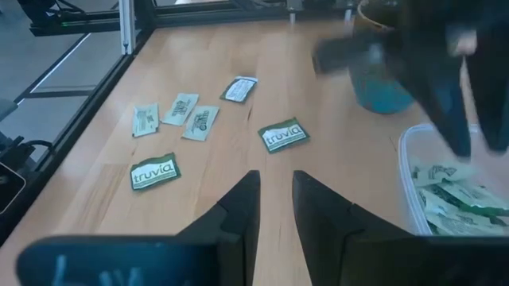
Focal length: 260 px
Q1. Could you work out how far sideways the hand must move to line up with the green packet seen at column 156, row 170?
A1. About 0.121m to the left, I think.

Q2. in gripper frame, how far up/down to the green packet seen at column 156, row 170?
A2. The gripper should go 0.074m down.

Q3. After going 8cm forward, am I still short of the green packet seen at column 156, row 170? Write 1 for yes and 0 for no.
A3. 1

